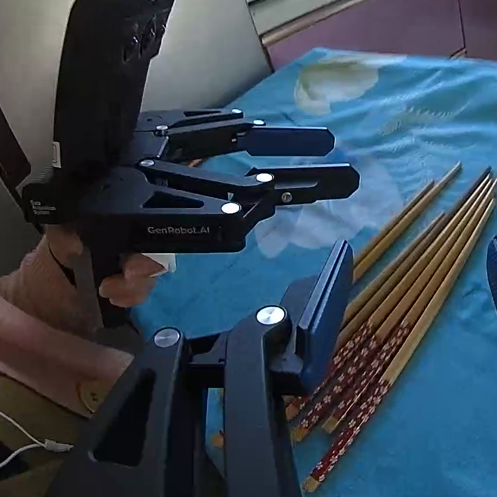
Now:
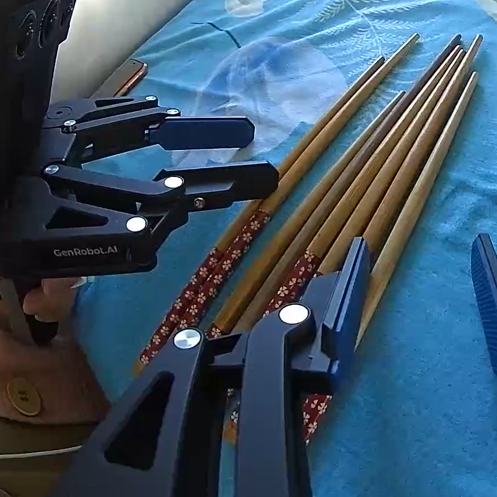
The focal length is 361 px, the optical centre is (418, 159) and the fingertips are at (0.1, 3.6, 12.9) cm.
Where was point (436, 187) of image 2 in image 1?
[459, 284]
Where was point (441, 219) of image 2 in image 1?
[460, 308]
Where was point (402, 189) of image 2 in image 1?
[435, 285]
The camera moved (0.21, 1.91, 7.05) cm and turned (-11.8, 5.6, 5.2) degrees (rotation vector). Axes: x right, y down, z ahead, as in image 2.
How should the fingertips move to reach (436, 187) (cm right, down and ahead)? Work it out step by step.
Same point in image 1: (459, 284)
Lens distortion: too large to triangulate
Depth by eye ≈ 14.9 cm
Right of the camera = (x - centre x) × depth / focal length = (436 - 418) × 14.9 / 361 = 0.7 cm
Down from the camera = (y - centre y) × depth / focal length = (187 - 159) × 14.9 / 361 = 1.2 cm
Offset = (right, down, depth) - fingertips = (0.7, 1.2, 14.9) - (0.1, 3.6, 12.9) = (0.6, -2.4, 2.0) cm
Is that point where the fingertips would close? no
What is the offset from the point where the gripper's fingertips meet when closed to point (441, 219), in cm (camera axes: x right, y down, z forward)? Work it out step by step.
Same point in image 1: (460, 308)
Lens distortion: too large to triangulate
Depth by eye ≈ 13.9 cm
Right of the camera = (x - centre x) × depth / focal length = (441 - 418) × 13.9 / 361 = 0.9 cm
Down from the camera = (y - centre y) × depth / focal length = (219 - 159) × 13.9 / 361 = 2.3 cm
Offset = (right, down, depth) - fingertips = (0.9, 2.3, 13.9) - (0.1, 3.6, 12.9) = (0.8, -1.3, 1.0) cm
Is that point where the fingertips would close? maybe
